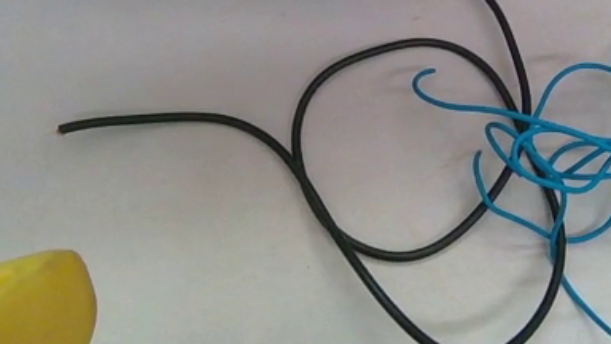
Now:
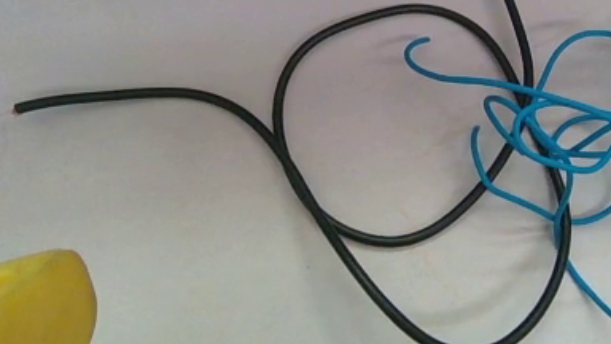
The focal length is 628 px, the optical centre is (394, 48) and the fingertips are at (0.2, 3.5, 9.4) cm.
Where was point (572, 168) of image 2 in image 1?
[565, 188]
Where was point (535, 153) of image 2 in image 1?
[532, 175]
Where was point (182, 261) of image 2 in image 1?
[208, 273]
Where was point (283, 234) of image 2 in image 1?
[301, 248]
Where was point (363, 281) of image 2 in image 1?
[376, 291]
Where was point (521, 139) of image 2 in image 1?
[519, 162]
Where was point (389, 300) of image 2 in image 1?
[399, 309]
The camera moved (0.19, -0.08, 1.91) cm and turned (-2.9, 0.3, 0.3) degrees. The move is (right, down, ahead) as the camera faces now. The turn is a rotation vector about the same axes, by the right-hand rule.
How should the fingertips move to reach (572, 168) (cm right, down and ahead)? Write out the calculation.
Same point in image 1: (565, 188)
Lens distortion: small
Without the rotation = (565, 188) rotated by (2.9, -0.3, -0.3) degrees = (560, 154)
Shift in y = 154 − 168 = -14 px
Pixels from centre = 154 − 48 = 106 px
Depth = (focal length × move down − pixels from centre × move ahead) / shift = (628 × (-0.08) − 106 × 1.91) / (-14) = (-50.24 − 202.46) / (-14) = -252.7 / (-14) = 18.1 cm
Right of the camera = (x − centre x) × depth / focal length = (572 − 394) × 18.1 / 628 = 5.1 cm
Down from the camera = (y − centre y) × depth / focal length = (168 − 48) × 18.1 / 628 = 3.5 cm
From the fingertips = (right, down, depth) − fingertips = (5.1, 3.5, 18.1) − (0.2, 3.5, 9.4) = (4.9, 0.0, 8.7) cm
Between the fingers? no
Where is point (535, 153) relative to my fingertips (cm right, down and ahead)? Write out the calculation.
Same point in image 1: (532, 175)
Lens distortion: small
Without the rotation = (532, 175) rotated by (2.9, -0.3, -0.3) degrees = (528, 141)
Shift in y = 141 − 153 = -12 px
Pixels from centre = 141 − 48 = 93 px
Depth = (focal length × move down − pixels from centre × move ahead) / shift = (628 × (-0.08) − 93 × 1.91) / (-12) = (-50.24 − 177.63) / (-12) = -227.87 / (-12) = 19.0 cm
Right of the camera = (x − centre x) × depth / focal length = (535 − 394) × 19.0 / 628 = 4.3 cm
Down from the camera = (y − centre y) × depth / focal length = (153 − 48) × 19.0 / 628 = 3.2 cm
From the fingertips = (right, down, depth) − fingertips = (4.3, 3.2, 19.0) − (0.2, 3.5, 9.4) = (4.1, -0.3, 9.6) cm
Between the fingers? no
